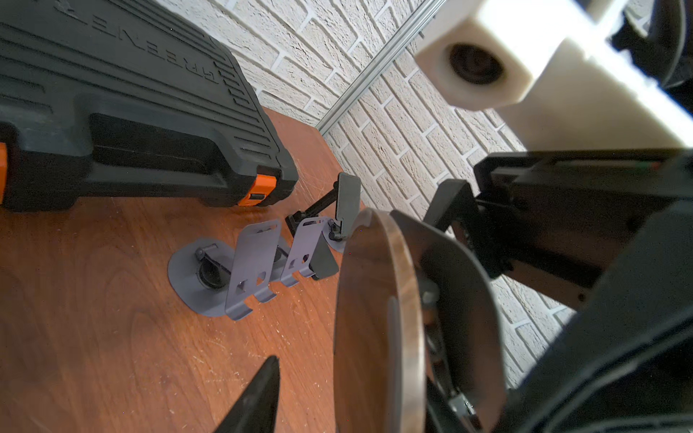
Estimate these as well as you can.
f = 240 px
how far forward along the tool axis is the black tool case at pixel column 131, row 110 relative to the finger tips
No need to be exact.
7 inches
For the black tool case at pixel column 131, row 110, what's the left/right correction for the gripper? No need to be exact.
left 7 inches
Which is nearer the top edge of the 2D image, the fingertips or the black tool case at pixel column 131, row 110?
the black tool case at pixel column 131, row 110
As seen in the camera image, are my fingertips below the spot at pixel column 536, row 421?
no
